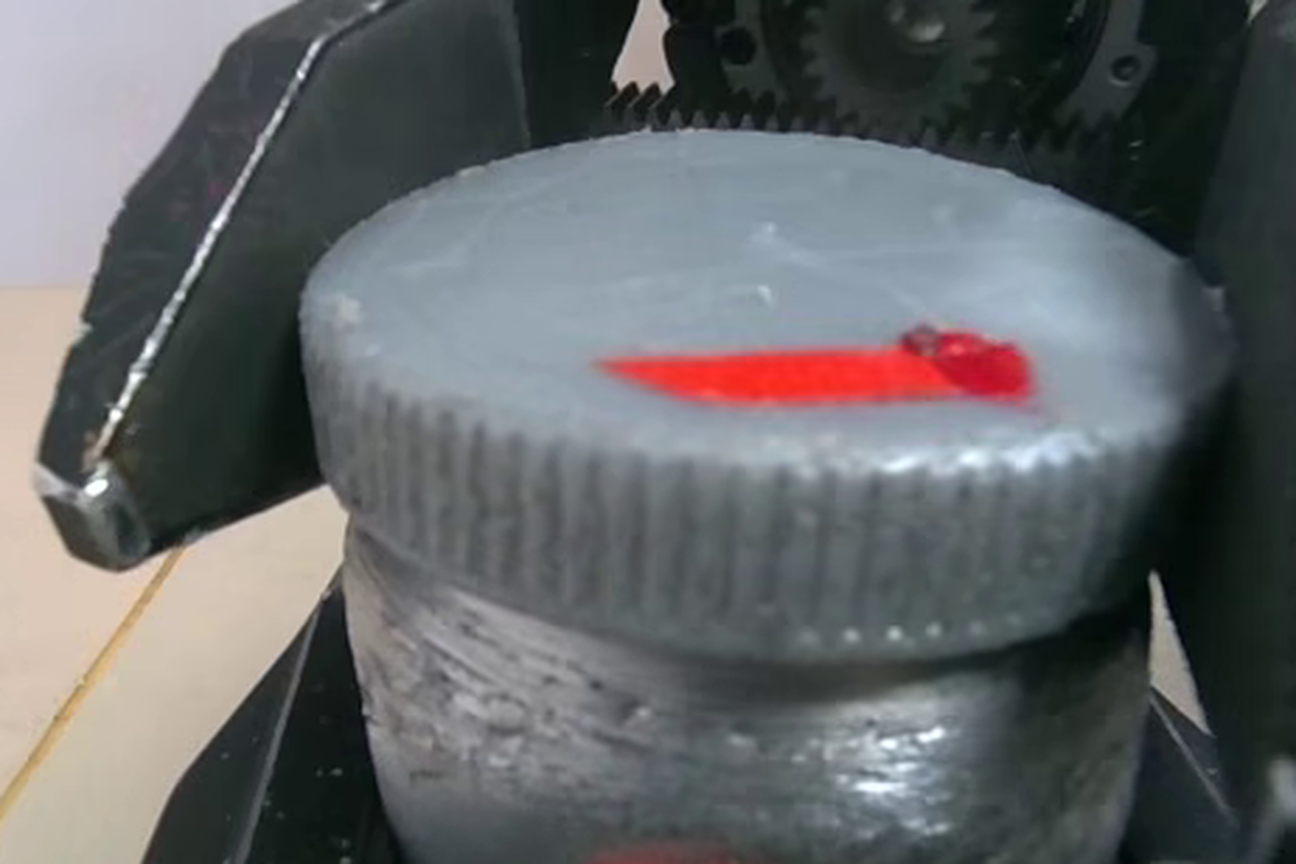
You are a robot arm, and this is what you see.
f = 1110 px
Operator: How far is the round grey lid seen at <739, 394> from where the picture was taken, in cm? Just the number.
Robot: 5.0
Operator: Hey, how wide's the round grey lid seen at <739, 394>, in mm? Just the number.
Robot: 42
